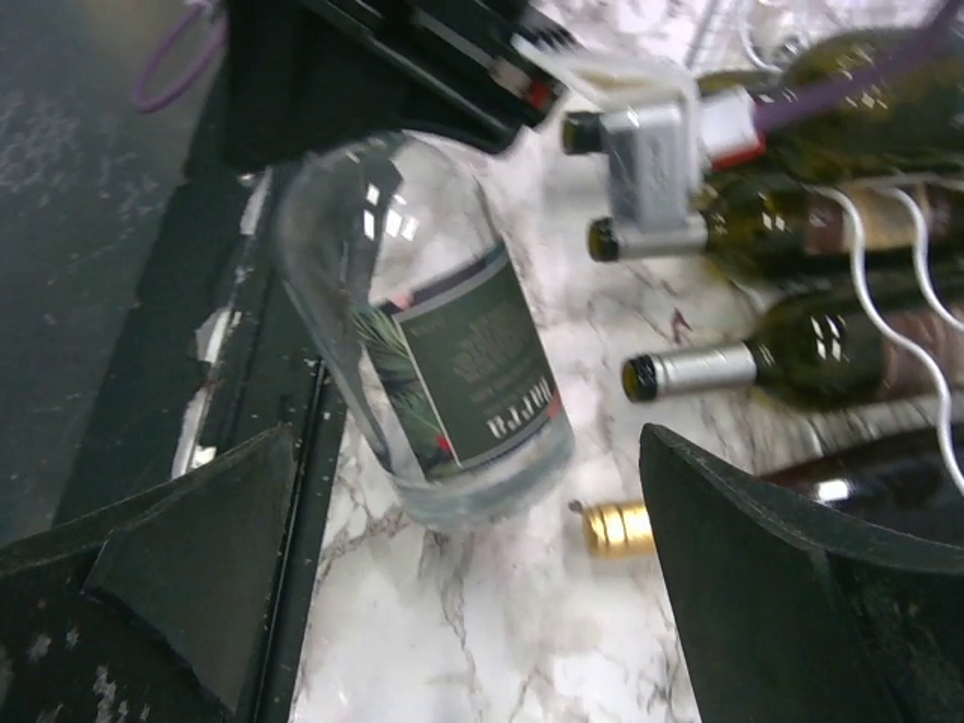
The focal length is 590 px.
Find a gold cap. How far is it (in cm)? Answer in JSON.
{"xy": [618, 530], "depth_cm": 29.5}
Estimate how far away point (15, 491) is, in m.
0.317
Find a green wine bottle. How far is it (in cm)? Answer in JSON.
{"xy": [815, 353], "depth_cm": 32.5}
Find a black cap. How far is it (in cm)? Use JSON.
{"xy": [640, 387], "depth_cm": 32.5}
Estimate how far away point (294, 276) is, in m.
0.226
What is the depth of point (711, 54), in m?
0.524
